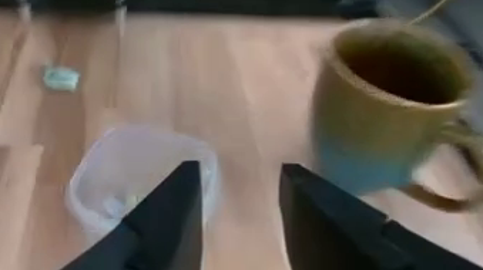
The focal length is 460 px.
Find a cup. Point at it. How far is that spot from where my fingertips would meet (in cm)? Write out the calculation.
Where the fingertips would meet: pixel (247, 178), depth ≈ 10.9 cm
Cup: pixel (396, 73), depth ≈ 35.8 cm
Ahead = object depth − fingertip depth = 35.8 − 10.9 = 24.9 cm
Right of the fingertips ≈ 14.0 cm
Down from the fingertips ≈ -4.0 cm
Distance = √(ahead² + right² + down²) = √(24.9² + 14.0² + (-4.0)²) = 28.8 cm
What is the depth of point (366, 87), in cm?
28.9
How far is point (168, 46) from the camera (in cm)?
50.7
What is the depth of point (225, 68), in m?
0.486
